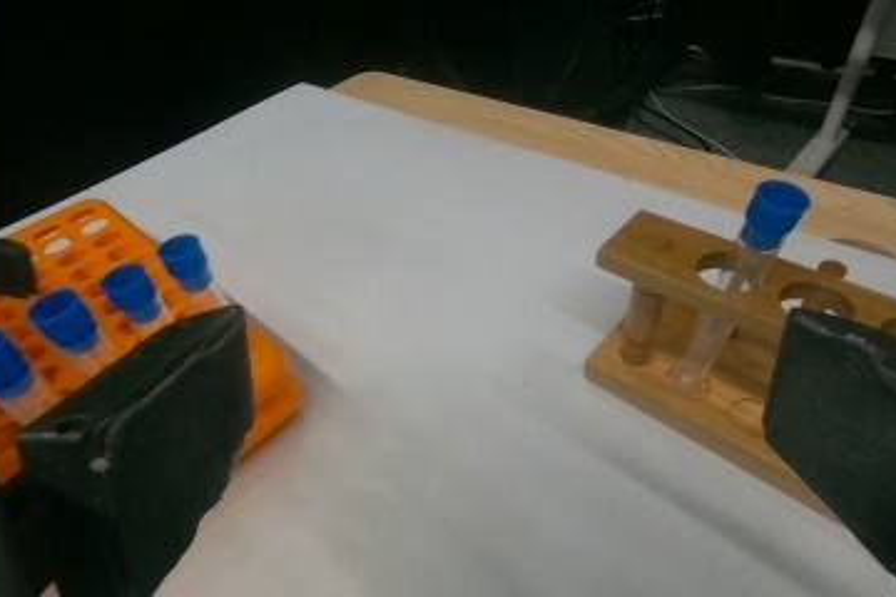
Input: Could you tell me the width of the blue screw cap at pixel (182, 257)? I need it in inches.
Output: 0.6 inches
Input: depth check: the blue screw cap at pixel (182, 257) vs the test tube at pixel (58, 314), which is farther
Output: the blue screw cap
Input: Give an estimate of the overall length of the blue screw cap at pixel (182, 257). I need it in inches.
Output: 0.9 inches
